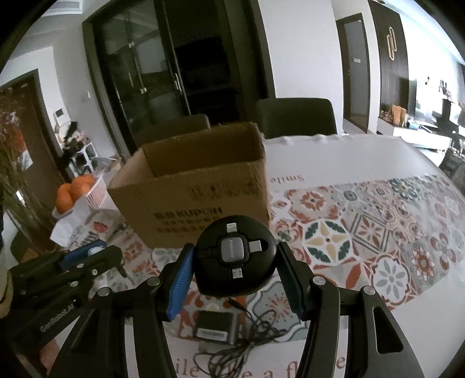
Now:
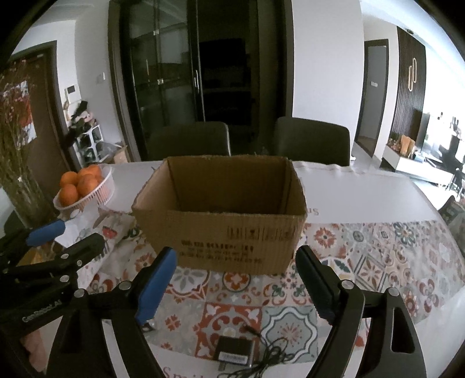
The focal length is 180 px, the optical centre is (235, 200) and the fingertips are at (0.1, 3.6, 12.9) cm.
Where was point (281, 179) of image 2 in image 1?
[250, 144]
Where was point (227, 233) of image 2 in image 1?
[190, 196]
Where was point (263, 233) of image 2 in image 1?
[224, 189]
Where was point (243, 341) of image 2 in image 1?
[223, 316]
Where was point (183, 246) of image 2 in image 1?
[158, 221]
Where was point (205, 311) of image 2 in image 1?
[188, 288]
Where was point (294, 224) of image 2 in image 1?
[253, 173]
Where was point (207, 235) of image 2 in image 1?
[174, 203]
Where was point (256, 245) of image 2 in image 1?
[223, 205]
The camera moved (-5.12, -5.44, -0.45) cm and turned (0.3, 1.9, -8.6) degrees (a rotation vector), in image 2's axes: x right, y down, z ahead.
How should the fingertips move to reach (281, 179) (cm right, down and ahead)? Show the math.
Same point in image 1: (250, 144)
Lens distortion: small
With the camera's turn undone = (250, 144) rotated by (-0.3, -1.9, 8.6) degrees = (252, 148)
Disparity in y = 148 - 179 = -31 px
Pixels from centre = 148 - 200 = -52 px
Depth = (focal length * move down - pixels from centre * move ahead) / disparity = (180 * (-5.44) - (-52) * (-0.45)) / (-31) = (-979.2 - 23.4) / (-31) = -1002.6 / (-31) = 32.3 cm
Right of the camera ≈ 8.5 cm
Down from the camera ≈ -3.9 cm
Offset = (right, down, depth) - fingertips = (8.5, -3.9, 32.3) - (0.1, 3.6, 12.9) = (8.4, -7.5, 19.4) cm
Is that point where the fingertips would close? no
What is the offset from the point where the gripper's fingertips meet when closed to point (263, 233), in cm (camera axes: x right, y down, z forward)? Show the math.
Same point in image 1: (224, 189)
Lens distortion: small
With the camera's turn undone = (224, 189) rotated by (-0.3, -1.9, 8.6) degrees = (220, 188)
Disparity in y = 188 - 233 = -45 px
Pixels from centre = 188 - 200 = -12 px
Depth = (focal length * move down - pixels from centre * move ahead) / disparity = (180 * (-5.44) - (-12) * (-0.45)) / (-45) = (-979.2 - 5.4) / (-45) = -984.6 / (-45) = 21.9 cm
Right of the camera = (x - centre x) * depth / focal length = (263 - 235) * 21.9 / 180 = 3.4 cm
Down from the camera = (y - centre y) * depth / focal length = (233 - 200) * 21.9 / 180 = 4.0 cm
Offset = (right, down, depth) - fingertips = (3.4, 4.0, 21.9) - (0.1, 3.6, 12.9) = (3.3, 0.4, 9.0) cm
Is that point where the fingertips would close? no
